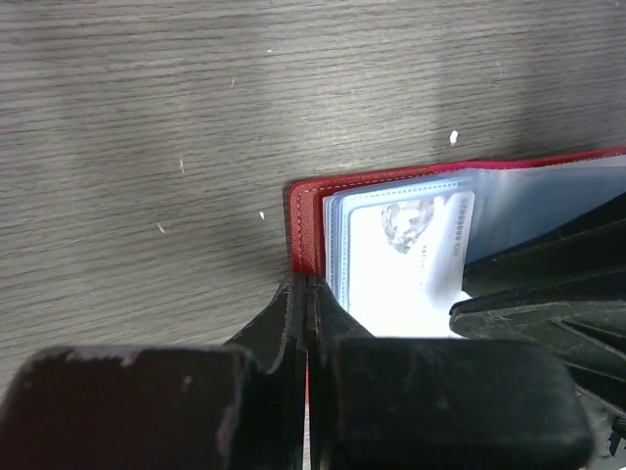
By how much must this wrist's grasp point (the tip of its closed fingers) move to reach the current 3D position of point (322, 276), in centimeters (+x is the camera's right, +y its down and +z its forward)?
(0.7, -0.3, 0.3)

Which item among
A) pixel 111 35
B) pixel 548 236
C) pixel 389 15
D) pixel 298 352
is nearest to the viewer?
pixel 298 352

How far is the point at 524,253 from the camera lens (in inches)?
5.80

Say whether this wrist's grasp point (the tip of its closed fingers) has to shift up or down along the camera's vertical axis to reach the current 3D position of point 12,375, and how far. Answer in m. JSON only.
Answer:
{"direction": "down", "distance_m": 0.030}

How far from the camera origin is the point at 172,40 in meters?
0.109

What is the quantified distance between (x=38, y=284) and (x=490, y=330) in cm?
16.0

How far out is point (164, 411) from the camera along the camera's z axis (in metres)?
0.030

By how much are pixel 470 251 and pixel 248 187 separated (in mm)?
96

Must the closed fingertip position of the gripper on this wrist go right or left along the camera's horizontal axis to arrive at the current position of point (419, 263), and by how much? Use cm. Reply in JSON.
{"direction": "right", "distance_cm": 4.6}

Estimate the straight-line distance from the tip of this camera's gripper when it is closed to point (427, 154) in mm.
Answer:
70

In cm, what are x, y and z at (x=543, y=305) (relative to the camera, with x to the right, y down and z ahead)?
(7.7, 2.3, 12.8)

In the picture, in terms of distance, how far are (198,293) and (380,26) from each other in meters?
0.113

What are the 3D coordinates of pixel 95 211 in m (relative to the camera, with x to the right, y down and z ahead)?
(-0.069, -0.008, 0.121)

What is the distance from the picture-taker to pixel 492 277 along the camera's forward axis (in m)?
0.157

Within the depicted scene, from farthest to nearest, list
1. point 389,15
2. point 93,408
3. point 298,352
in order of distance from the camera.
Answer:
point 389,15 > point 298,352 > point 93,408

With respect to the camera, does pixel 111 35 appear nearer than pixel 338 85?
Yes

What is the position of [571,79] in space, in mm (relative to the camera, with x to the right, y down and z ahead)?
(106, -65, 156)

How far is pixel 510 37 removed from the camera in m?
0.141

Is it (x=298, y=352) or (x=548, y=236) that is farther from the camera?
(x=548, y=236)

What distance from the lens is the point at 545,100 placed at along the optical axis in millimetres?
157

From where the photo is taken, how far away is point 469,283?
164mm

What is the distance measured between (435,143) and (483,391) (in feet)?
0.431

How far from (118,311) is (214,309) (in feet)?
0.110

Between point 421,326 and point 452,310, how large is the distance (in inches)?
0.85

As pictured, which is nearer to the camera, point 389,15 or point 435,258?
point 389,15

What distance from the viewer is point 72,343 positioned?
0.444 feet

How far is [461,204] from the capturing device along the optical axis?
0.502 ft
